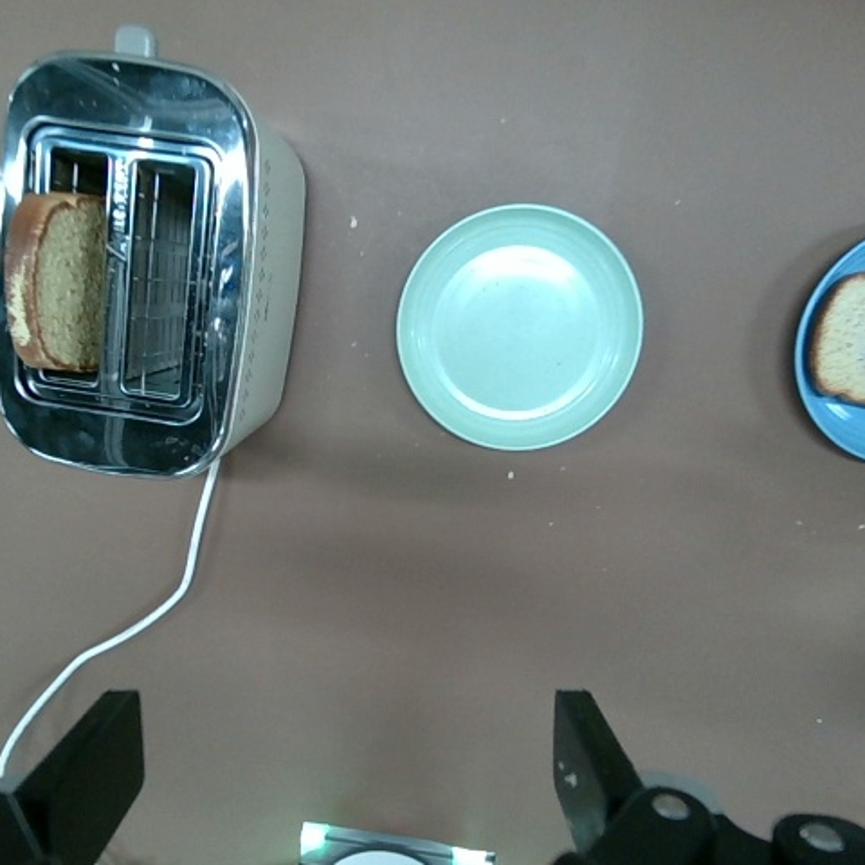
sideways move needed to align with the slice at 54,244 (millimeters)?

Left 182 millimetres.

Is the slice at 54,244 higher or lower than the gripper's aim point in the wrist camera, and by what distance (millimeters)?

Up 152 millimetres.

What's the left-right, up-down, front-back correction to get the jaws on the toaster at 130,127 (millimeters)?

Left 141 millimetres; up 220 millimetres; forward 252 millimetres.

Along the gripper's forward direction, how far do the fingertips have left to the slice at 54,244 (millimeters)?

240 millimetres.

